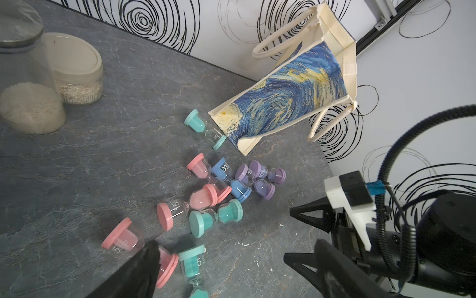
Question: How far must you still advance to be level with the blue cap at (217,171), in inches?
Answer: 9.8 in

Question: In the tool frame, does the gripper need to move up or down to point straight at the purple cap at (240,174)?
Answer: down

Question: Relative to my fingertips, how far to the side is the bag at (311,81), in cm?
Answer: right by 15.6 cm

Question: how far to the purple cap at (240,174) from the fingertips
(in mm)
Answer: 304 mm

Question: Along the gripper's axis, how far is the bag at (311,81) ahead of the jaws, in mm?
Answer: 306 mm

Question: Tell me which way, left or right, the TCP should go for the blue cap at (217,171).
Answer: left

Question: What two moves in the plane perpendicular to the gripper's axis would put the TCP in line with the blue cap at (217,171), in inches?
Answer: left by 1.7 in, then down by 4.6 in

